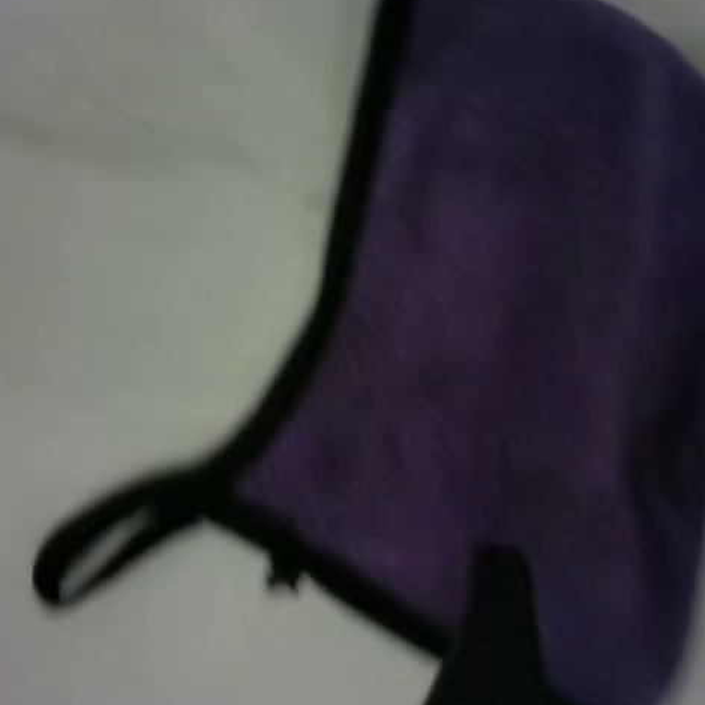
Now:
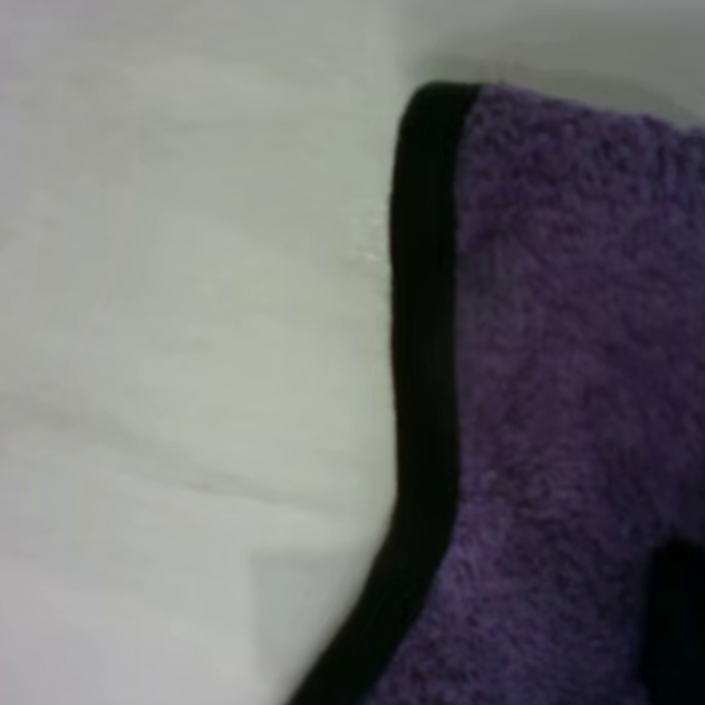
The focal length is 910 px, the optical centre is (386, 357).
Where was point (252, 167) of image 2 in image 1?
[318, 39]
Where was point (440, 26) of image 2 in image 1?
out of view
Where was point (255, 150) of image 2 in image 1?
[320, 29]
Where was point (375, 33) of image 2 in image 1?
out of view
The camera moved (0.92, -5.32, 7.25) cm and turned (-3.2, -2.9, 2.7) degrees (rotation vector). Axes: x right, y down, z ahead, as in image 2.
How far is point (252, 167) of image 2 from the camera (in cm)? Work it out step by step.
Same point in image 1: (318, 39)
Lens distortion: small
Corrected for the turn = (318, 39) rotated by (3.2, 2.9, -2.7) degrees = (347, -16)
Disparity in y = -16 - 167 = -183 px
Pixels from centre = -16 - 357 = -373 px
Depth = (focal length * move down - pixels from centre * move ahead) / disparity = (910 * (-5.32) - (-373) * 7.25) / (-183) = (-4841.2 - (-2704.25)) / (-183) = -2136.95 / (-183) = 11.7 cm
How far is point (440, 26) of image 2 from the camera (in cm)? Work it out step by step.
Same point in image 1: out of view, so can't triangulate
Depth by eye ~ 11.4 cm
